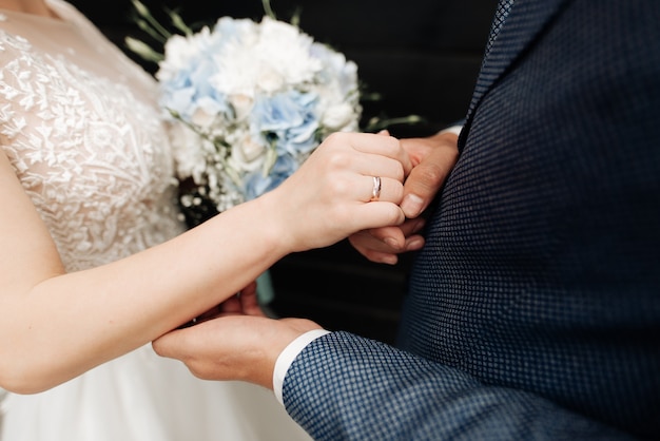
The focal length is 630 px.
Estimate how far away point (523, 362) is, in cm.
57.2
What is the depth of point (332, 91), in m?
0.934
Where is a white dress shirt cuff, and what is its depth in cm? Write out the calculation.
Pixel: (291, 358)
Opposite edges: (273, 391), (313, 329)
Apparent size = √((313 − 273)² + (391 − 329)²) = 74 px
Real size ≈ 7.5 cm
Depth = focal length × real size ÷ apparent size = 630 × 7.5 ÷ 74 = 63.9 cm
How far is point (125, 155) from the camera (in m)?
0.846
